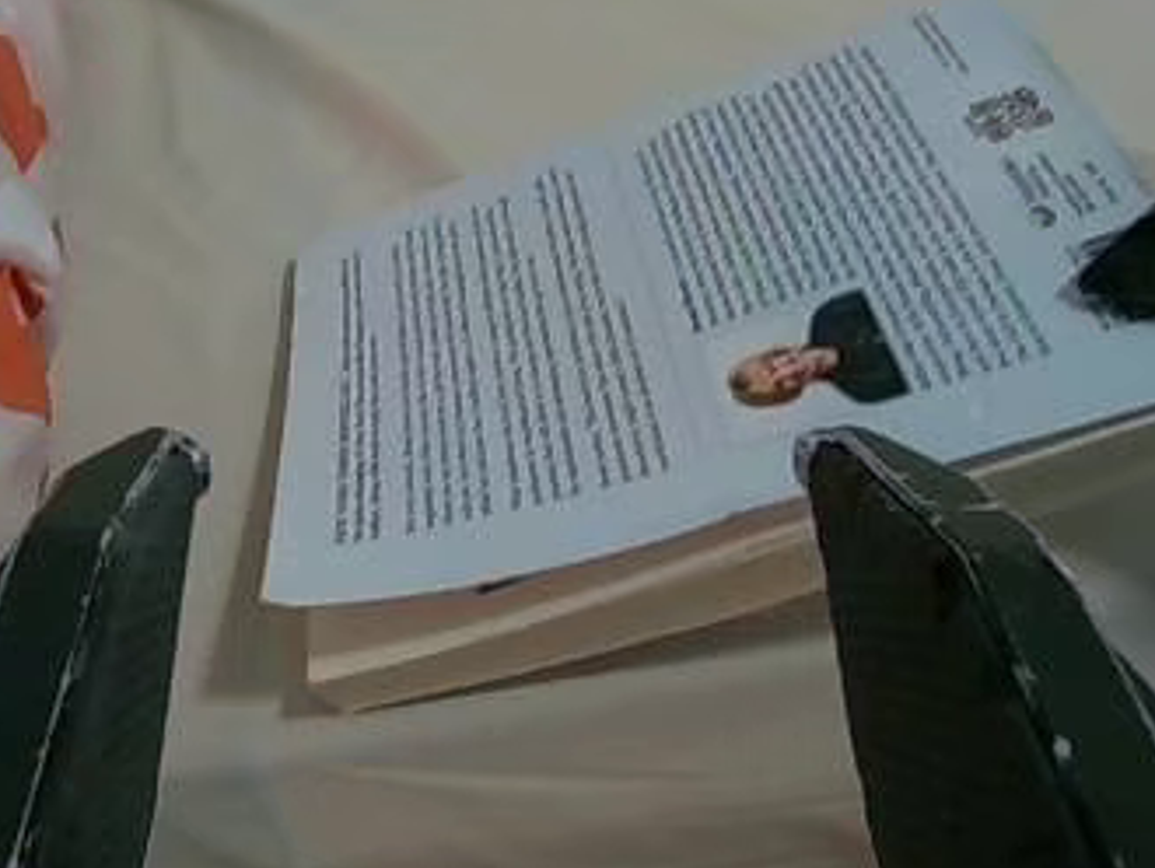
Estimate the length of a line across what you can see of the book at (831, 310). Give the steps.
Real size ≈ 20.6 cm
Endpoints: (274, 506), (1149, 199)
Size in pixels = √((1149 − 274)² + (506 − 199)²) = 927 px
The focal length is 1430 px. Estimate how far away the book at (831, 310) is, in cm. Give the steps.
Depth = focal length × real size / size in pixels = 1430 × 20.6 / 927 = 31.8 cm
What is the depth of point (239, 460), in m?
0.36
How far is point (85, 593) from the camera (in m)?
0.08
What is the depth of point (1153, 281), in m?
0.28
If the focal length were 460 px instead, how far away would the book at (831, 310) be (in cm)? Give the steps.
Depth = focal length × real size / size in pixels = 460 × 20.6 / 927 = 10.2 cm
